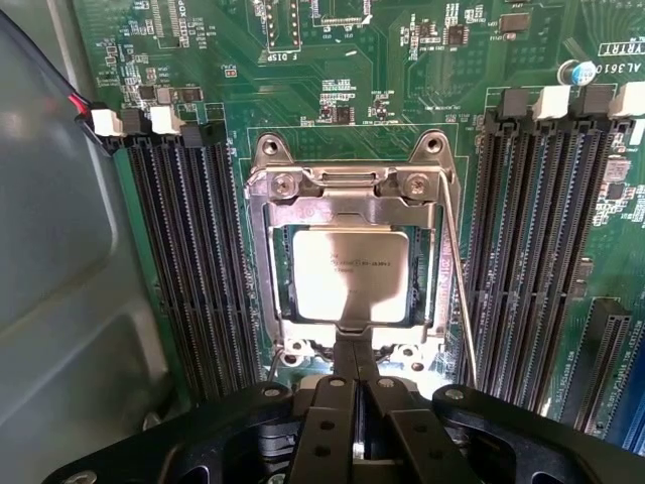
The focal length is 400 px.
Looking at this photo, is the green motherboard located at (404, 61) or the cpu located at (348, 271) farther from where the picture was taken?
Probably the cpu.

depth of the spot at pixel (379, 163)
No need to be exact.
Looks like 0.14 m.

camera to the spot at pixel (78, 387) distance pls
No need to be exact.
0.14 m, roughly.

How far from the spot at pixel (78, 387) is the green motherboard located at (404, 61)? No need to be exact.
I get 0.16 m.

